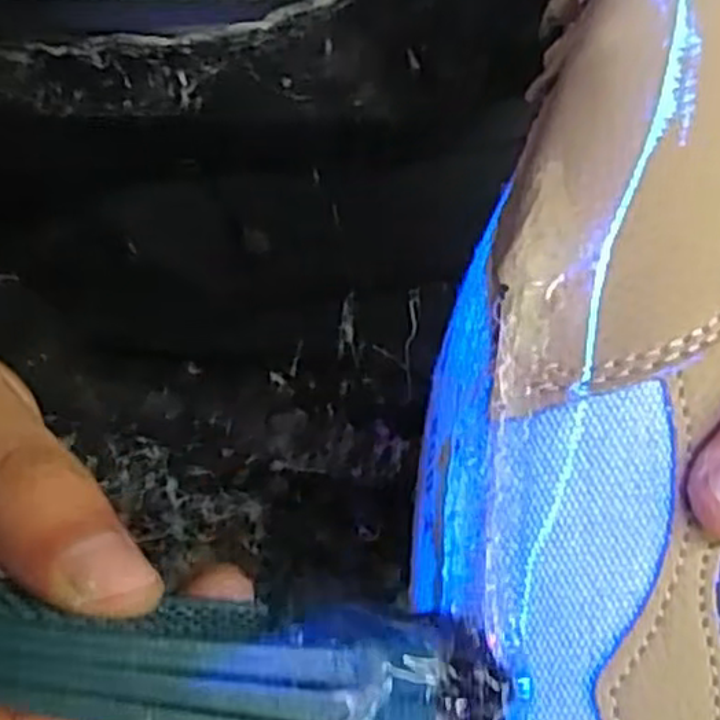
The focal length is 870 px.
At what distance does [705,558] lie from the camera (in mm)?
141

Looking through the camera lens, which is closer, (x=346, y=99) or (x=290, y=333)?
(x=346, y=99)

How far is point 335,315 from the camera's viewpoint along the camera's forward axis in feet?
1.094

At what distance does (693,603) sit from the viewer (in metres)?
0.140

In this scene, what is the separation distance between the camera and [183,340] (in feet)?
1.107

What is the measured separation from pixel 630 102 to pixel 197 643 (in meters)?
0.118

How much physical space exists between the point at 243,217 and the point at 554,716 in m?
0.209

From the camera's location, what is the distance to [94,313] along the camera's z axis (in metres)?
0.329

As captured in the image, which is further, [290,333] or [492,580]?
[290,333]

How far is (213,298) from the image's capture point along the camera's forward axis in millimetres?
314

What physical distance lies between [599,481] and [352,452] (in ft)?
0.606

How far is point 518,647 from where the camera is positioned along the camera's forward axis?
0.481ft

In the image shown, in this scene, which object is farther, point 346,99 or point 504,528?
point 346,99

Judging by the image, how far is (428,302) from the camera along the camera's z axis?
34.1 cm

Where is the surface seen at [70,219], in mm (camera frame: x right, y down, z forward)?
(-109, -50, 339)

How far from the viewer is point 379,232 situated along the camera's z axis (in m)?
0.323

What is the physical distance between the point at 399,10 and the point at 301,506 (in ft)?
0.604

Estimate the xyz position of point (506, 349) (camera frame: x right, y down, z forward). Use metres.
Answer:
(0.025, -0.001, 0.152)

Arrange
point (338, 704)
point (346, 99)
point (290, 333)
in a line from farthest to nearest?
point (290, 333), point (346, 99), point (338, 704)

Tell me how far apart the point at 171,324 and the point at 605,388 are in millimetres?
212

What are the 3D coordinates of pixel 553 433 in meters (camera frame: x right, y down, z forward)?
(0.033, 0.013, 0.149)

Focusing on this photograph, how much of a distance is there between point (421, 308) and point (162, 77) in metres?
0.156

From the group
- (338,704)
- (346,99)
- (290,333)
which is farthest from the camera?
(290,333)
